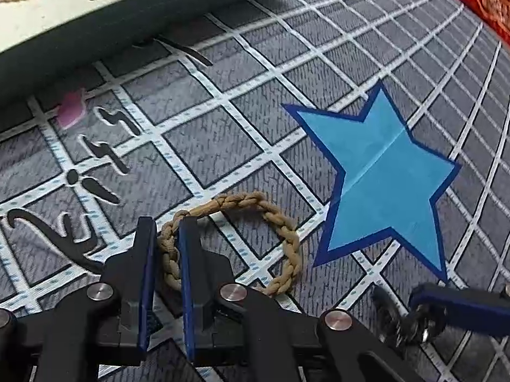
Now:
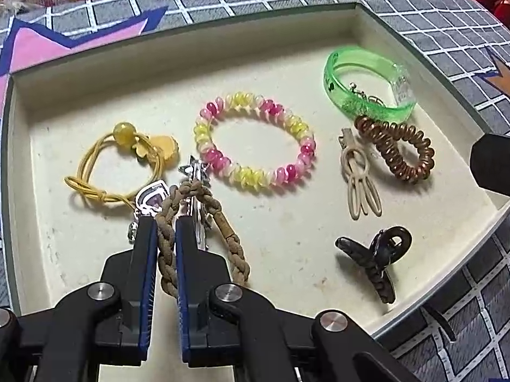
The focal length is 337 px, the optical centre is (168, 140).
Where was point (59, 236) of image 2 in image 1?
out of view
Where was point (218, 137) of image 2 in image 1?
out of view
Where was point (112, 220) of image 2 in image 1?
out of view
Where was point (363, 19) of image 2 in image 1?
out of view
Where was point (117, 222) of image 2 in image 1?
out of view
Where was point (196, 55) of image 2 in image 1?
out of view
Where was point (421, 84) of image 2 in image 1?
out of view
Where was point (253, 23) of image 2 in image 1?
out of view
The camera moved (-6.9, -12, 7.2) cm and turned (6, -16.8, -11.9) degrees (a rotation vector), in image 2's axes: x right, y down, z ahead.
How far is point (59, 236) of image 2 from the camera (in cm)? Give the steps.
Same point in image 1: out of view, so can't triangulate
Depth ≈ 16.5 cm
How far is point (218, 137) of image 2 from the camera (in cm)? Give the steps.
Same point in image 1: out of view, so can't triangulate
Depth ≈ 19.8 cm
